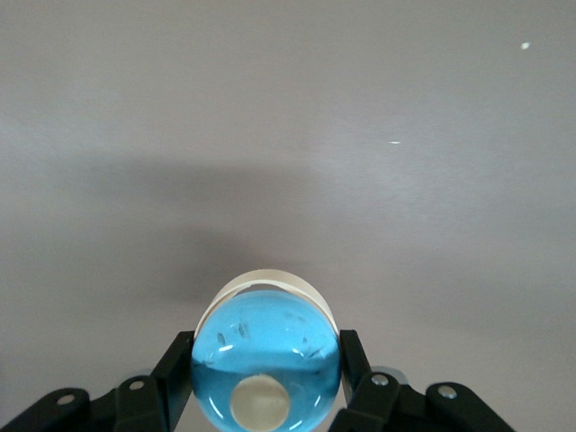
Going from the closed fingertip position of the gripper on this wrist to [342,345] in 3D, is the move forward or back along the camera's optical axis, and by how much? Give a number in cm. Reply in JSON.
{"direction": "back", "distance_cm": 2.3}

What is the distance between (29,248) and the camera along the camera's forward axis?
311 millimetres

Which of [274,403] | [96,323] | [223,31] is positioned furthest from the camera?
[96,323]

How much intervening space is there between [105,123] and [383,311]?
29.1 cm

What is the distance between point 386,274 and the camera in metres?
0.302

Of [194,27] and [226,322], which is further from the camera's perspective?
[194,27]

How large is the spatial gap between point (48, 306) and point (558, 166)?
463 millimetres

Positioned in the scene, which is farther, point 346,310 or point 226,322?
point 346,310

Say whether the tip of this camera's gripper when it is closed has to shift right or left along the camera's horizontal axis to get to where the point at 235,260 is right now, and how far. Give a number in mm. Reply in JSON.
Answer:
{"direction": "left", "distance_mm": 37}

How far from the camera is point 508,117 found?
0.284 meters

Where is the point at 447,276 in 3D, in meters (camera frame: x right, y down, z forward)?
(0.136, 0.051, 0.300)

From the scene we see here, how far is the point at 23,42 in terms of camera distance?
0.292m

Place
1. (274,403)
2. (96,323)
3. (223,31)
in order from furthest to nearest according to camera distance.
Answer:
(96,323)
(223,31)
(274,403)

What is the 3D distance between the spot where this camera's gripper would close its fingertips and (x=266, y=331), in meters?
0.051

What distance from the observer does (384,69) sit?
0.284m

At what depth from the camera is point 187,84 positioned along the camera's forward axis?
29.1 centimetres

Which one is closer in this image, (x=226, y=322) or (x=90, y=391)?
(x=226, y=322)

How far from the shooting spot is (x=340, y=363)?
0.433ft

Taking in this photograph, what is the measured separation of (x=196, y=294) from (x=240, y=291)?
7.33 inches

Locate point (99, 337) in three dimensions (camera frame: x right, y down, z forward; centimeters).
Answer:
(-17.5, 11.1, 31.8)

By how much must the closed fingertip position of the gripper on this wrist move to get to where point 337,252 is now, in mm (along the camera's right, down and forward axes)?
(51, -29, 138)

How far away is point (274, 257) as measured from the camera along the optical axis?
30.4cm

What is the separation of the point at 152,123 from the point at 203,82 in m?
0.056

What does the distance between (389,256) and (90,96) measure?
290 mm

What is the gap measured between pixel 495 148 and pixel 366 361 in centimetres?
24.2

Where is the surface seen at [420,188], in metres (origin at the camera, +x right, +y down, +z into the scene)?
(0.110, -0.024, 0.293)

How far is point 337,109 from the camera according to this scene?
0.949 ft
